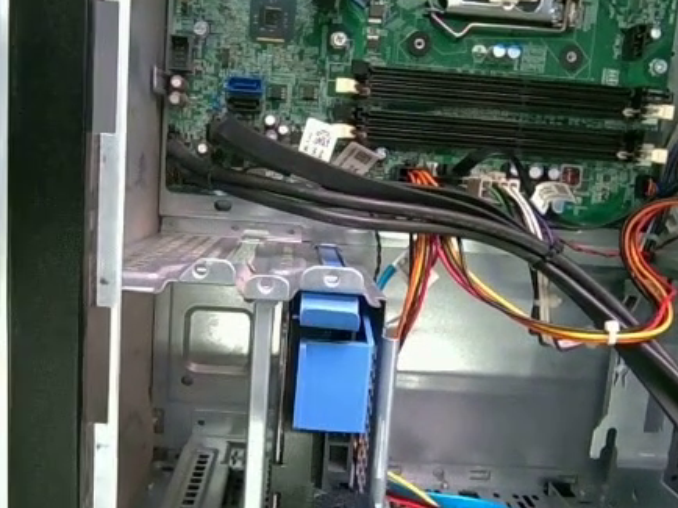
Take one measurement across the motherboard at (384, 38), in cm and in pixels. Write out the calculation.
True span ≈ 24.6 cm
Endpoints: (171, 25), (670, 56)
Span in the image = √((670 - 171)² + (56 - 25)²) = 500 px
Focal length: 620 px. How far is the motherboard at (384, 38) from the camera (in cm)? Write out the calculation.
Distance from the camera = focal length × true span / span in the image = 620 × 24.6 / 500 = 30.5 cm
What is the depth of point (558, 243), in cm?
25.1
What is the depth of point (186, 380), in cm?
33.7
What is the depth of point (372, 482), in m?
0.192
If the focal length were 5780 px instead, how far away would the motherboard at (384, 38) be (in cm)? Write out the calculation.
Distance from the camera = focal length × true span / span in the image = 5780 × 24.6 / 500 = 284.4 cm
